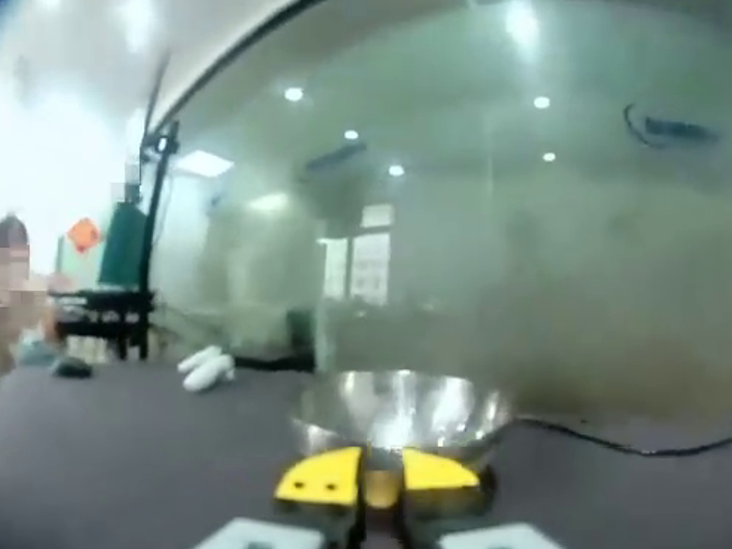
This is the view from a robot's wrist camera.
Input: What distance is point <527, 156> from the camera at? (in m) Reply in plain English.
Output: Along the camera's viewing axis, point <527, 156> is 0.504 metres out.
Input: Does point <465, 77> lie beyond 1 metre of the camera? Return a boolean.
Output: false
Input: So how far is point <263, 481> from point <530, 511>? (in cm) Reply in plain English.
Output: The vector from point <263, 481> to point <530, 511> has a length of 24.8 centimetres.
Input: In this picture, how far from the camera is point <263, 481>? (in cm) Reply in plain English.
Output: Point <263, 481> appears at a camera distance of 23.6 centimetres.
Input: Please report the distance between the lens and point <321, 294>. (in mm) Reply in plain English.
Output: The camera sees point <321, 294> at a depth of 771 millimetres.
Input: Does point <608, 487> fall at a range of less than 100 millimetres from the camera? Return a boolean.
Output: false
